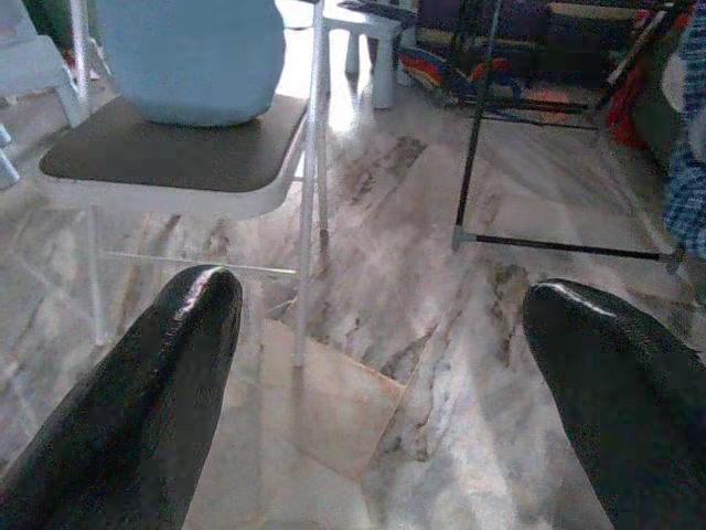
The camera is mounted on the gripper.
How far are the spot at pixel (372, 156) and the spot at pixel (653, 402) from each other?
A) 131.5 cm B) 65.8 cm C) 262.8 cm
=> A
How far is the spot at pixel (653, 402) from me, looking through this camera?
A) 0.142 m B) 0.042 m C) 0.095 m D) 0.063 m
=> D
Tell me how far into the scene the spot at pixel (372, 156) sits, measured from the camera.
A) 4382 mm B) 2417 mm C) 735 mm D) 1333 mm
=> D
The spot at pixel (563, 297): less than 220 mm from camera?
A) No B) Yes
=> B
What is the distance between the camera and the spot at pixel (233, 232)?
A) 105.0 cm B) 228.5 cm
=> A
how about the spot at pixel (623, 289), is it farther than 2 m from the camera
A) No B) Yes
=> A
